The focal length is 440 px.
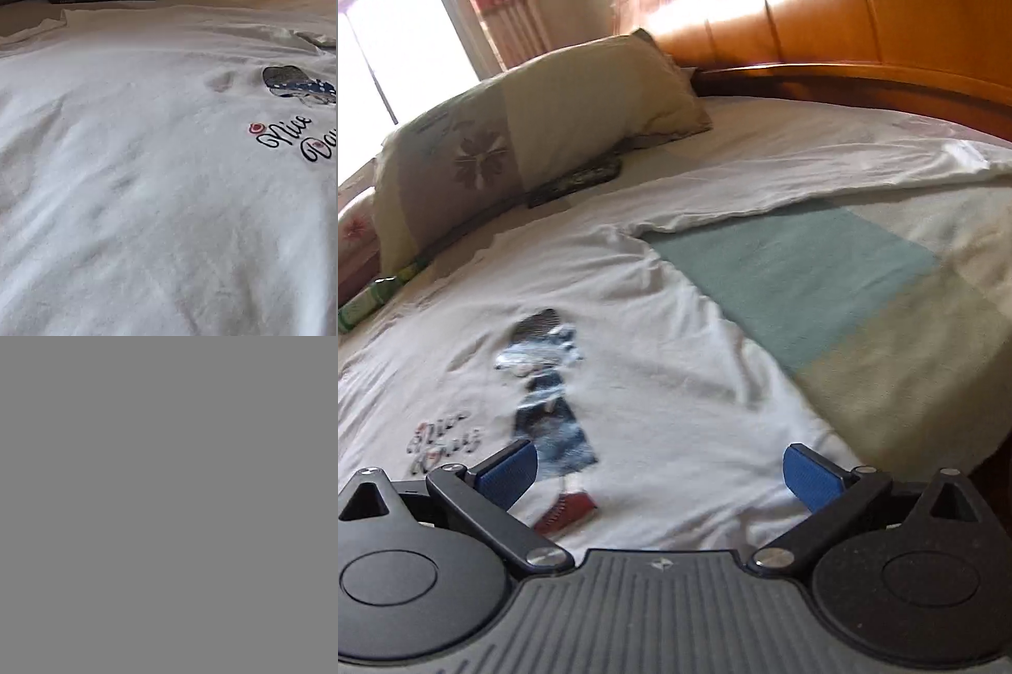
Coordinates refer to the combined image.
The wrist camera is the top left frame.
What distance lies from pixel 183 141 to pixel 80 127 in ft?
0.213

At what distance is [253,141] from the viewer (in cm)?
27.3

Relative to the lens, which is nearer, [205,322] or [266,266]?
[205,322]

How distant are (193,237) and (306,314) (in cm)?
6.0

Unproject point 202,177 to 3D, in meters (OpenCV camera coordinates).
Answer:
(0.018, 0.005, 0.239)

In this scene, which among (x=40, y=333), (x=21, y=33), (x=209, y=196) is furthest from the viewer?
(x=21, y=33)

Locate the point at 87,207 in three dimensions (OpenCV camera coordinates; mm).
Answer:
(-38, 18, 208)

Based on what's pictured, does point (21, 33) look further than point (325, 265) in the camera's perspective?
Yes

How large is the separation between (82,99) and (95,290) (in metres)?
0.175

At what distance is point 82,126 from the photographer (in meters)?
0.278

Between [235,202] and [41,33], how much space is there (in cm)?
32.9

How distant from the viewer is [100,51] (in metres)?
0.396

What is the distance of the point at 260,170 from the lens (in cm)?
24.7

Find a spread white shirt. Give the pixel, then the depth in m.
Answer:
(116, 208), 0.209 m

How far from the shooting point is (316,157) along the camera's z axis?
10.38 inches

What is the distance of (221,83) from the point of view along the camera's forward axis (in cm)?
34.7

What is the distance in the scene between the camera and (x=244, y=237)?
20.0 cm

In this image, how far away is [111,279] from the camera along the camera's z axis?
17.2 centimetres
